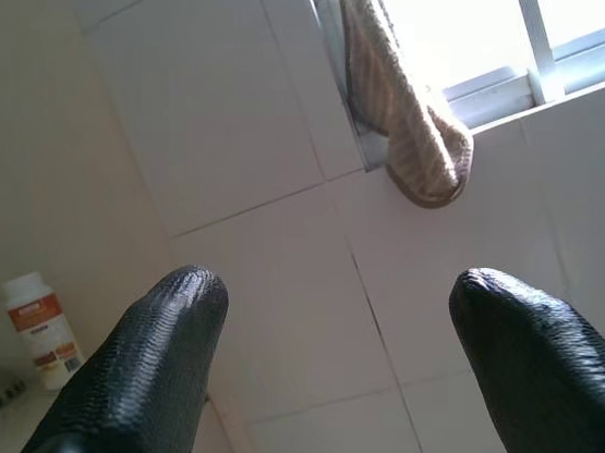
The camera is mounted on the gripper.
The picture puts pixel (11, 284) at a depth of four hundred eighty-one millimetres.
The distance from the camera to pixel (407, 147) is four hundred two millimetres.
Relative to the camera, pixel (515, 85) sits at a depth of four hundred seventy-seven millimetres.
